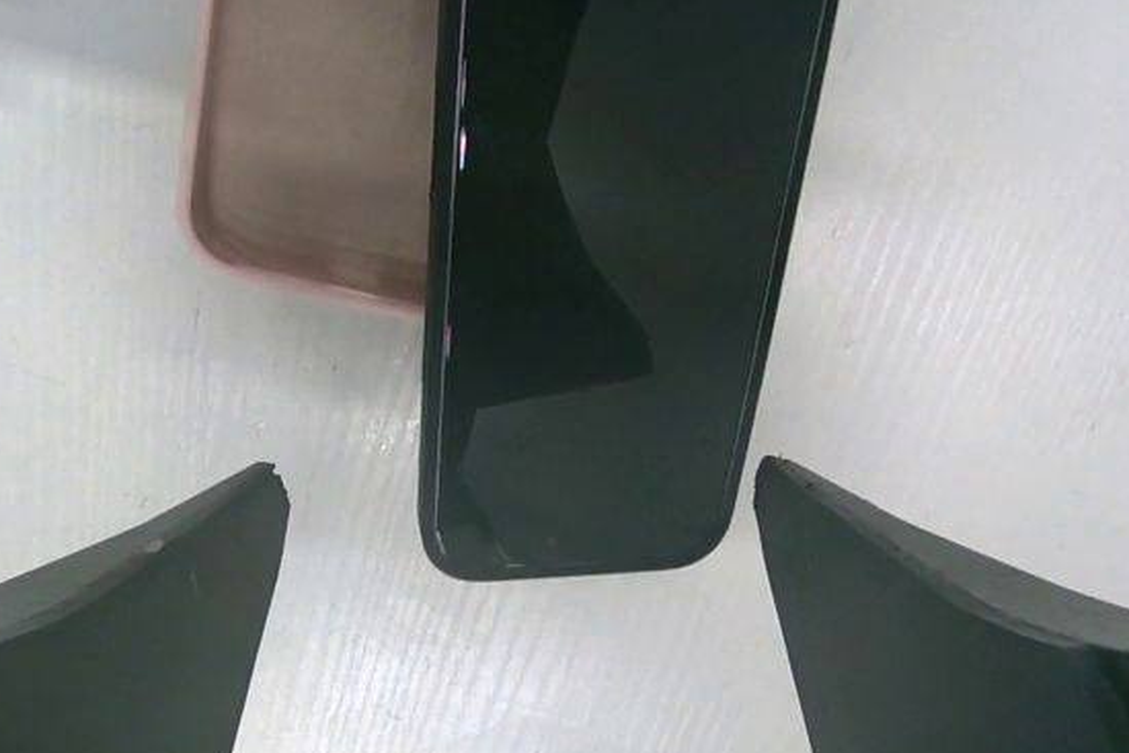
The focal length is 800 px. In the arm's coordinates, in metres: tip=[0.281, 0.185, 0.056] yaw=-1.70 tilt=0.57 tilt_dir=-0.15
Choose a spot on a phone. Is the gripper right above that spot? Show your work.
Phone: at (637, 25)
Where the gripper would land: (520, 431)
Error right in the picture ≈ 0.022 m
Error up in the picture ≈ 0.080 m
Picture right, in the arm's axes = (cos(yaw), sin(yaw)) = (cos(-1.70), sin(-1.70)) = (-0.129, -0.992)
Picture up, in the arm's axes = (-sin(yaw), cos(yaw)) = (0.992, -0.129)
Move = error right × picture right + error up × picture up = 0.022 × (-0.129, -0.992) + 0.080 × (0.992, -0.129) = (0.077, -0.032) m
Goal = tip + move = (0.281, 0.185) + (0.077, -0.032) = (0.358, 0.153) m
Distance to move = √(0.077² + (-0.032)²) = 0.083 m
Lined up (within 0.02 m)? 0.083 ≥ 0.02, so no
